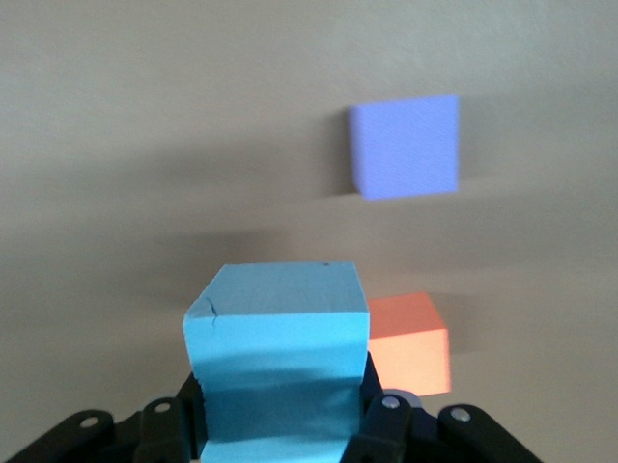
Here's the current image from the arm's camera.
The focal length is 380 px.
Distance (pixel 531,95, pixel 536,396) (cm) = 29.1
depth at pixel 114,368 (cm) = 36.6
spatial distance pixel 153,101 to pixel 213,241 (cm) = 12.0
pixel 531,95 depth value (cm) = 27.8
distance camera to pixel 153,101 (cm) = 28.4
